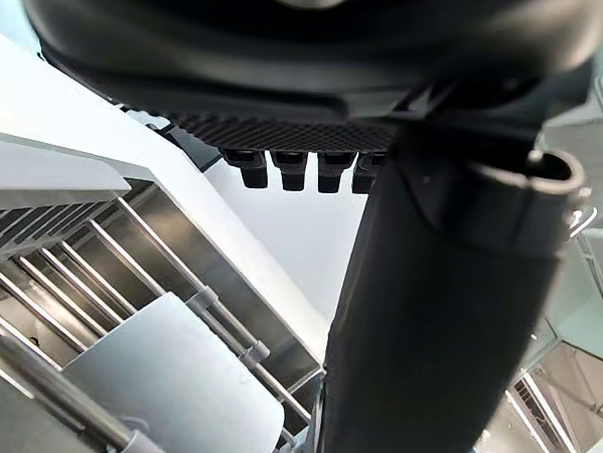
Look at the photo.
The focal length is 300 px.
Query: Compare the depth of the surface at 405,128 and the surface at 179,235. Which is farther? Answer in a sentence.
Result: Between the surface at 405,128 and the surface at 179,235, the object deeper in the scene is the surface at 179,235.
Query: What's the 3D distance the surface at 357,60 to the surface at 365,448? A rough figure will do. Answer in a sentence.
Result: The surface at 357,60 and the surface at 365,448 are 7 cm apart.
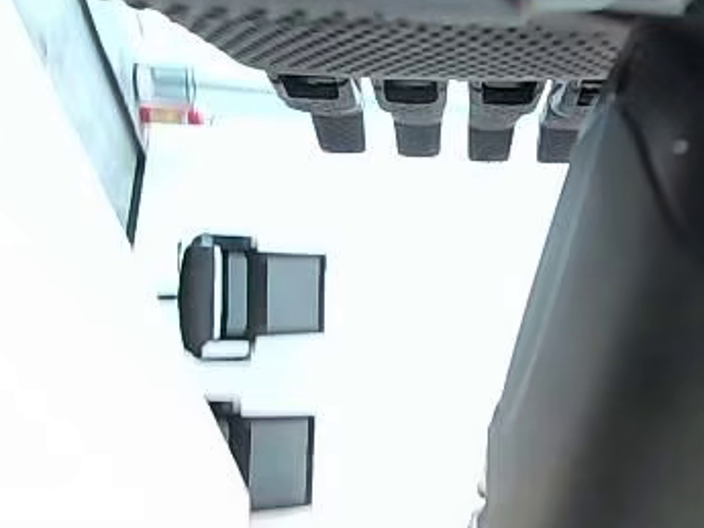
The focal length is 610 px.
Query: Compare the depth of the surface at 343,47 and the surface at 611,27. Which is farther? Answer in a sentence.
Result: Between the surface at 343,47 and the surface at 611,27, the object deeper in the scene is the surface at 343,47.
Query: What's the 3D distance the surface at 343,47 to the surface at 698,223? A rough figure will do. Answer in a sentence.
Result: The surface at 343,47 and the surface at 698,223 are 5 cm apart.
